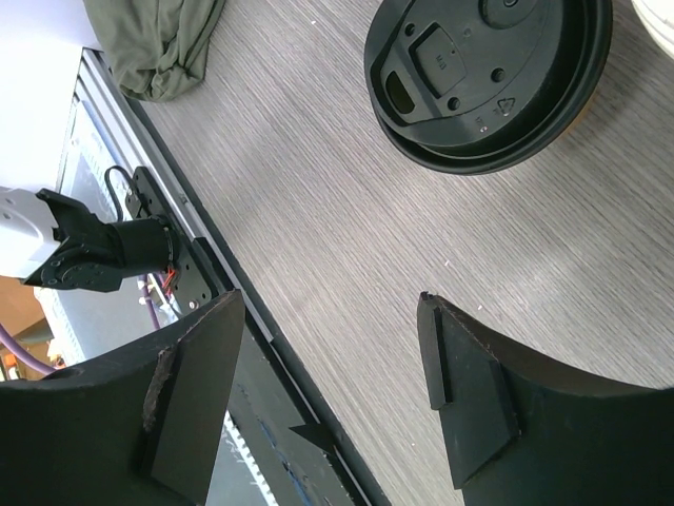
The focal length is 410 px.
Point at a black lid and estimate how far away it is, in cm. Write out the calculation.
Position in the image: (489, 80)
Edges: (367, 87), (595, 87)
Span in pixels = 595 - 367 = 228 px
Physical span ≈ 7.9 cm
Distance from the camera = focal length × physical span / span in pixels = 410 × 7.9 / 228 = 14.2 cm
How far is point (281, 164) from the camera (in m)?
0.352
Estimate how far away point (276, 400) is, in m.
0.405
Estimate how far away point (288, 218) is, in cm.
35.7
